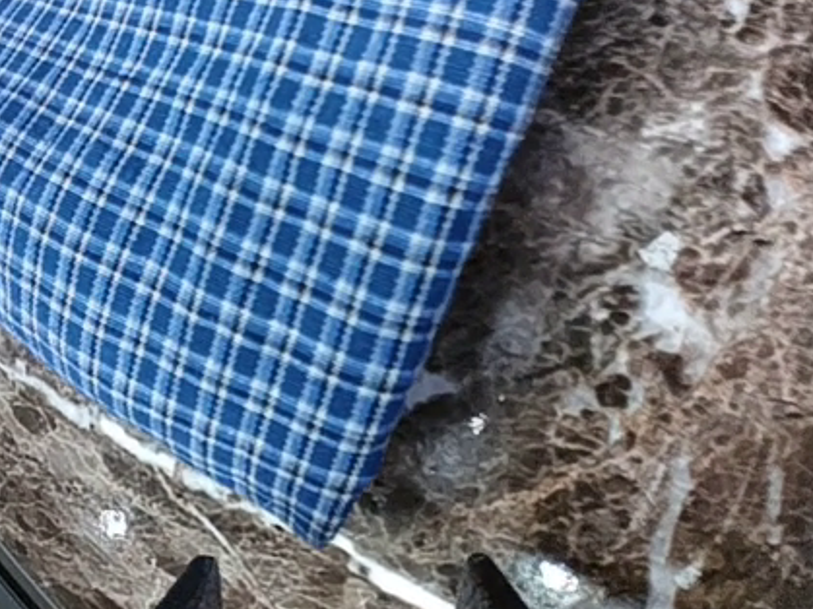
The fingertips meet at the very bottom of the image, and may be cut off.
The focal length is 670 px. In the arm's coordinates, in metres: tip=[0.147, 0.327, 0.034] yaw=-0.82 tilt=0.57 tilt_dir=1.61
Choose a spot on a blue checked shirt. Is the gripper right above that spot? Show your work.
Blue checked shirt: pixel (185, 57)
Where the gripper would land: (398, 519)
Error right in the picture ≈ -0.033 m
Error up in the picture ≈ 0.083 m
Picture right, in the arm's axes = (cos(yaw), sin(yaw)) = (cos(-0.82), sin(-0.82)) = (0.682, -0.731)
Picture up, in the arm's axes = (-sin(yaw), cos(yaw)) = (0.731, 0.682)
Move = error right * picture right + error up * picture up = -0.033 * (0.682, -0.731) + 0.083 * (0.731, 0.682) = (0.038, 0.081) m
New position = tip + move = (0.147, 0.327) + (0.038, 0.081) = (0.185, 0.408) m
Length of the move = sqrt(0.038^2 + 0.081^2) = 0.089 m
Lined up (within 0.02 m)? 0.089 >= 0.02, so no
